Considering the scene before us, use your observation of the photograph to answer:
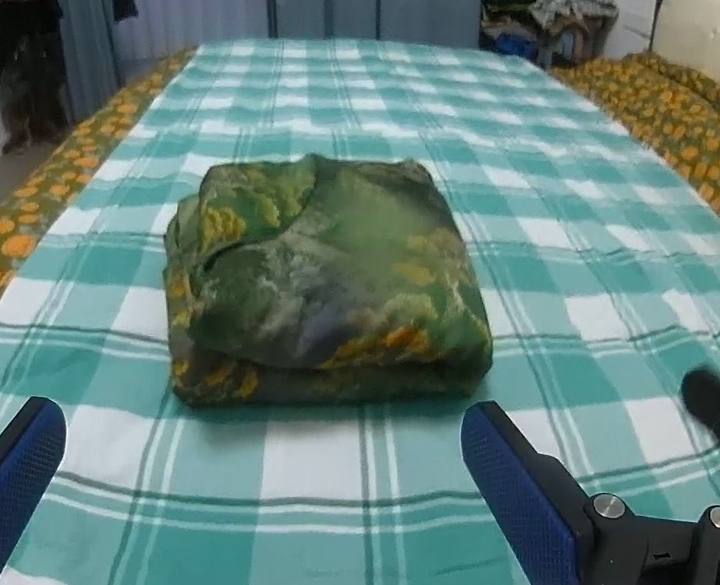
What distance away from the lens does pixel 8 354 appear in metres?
0.365

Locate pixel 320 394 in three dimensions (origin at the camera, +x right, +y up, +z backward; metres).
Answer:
(-0.030, -0.080, -0.362)

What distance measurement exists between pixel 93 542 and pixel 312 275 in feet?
0.832

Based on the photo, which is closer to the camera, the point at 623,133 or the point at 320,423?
the point at 320,423

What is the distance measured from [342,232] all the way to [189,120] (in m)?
0.671

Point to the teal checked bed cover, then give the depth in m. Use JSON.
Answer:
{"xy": [342, 497], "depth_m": 0.315}

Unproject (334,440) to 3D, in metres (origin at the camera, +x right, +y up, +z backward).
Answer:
(-0.017, -0.114, -0.350)

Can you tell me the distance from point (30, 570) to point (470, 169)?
0.784 metres

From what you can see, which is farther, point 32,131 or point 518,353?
point 32,131

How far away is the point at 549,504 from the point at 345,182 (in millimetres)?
387

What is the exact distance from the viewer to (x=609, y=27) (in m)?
1.821

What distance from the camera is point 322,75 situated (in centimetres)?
116.9

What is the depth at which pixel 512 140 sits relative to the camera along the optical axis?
2.892 feet

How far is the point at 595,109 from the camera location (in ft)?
3.678

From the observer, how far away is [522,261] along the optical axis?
0.557 meters

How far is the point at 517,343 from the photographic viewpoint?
1.463 feet

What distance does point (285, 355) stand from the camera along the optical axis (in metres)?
0.324
